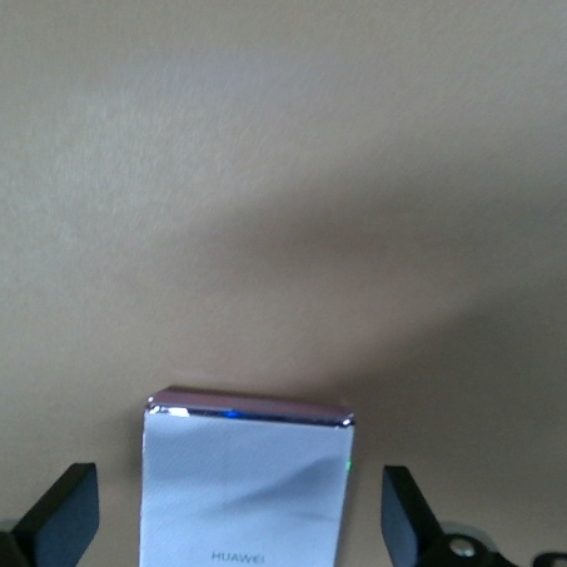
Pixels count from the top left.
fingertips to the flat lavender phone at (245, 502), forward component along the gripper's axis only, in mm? about 7 mm
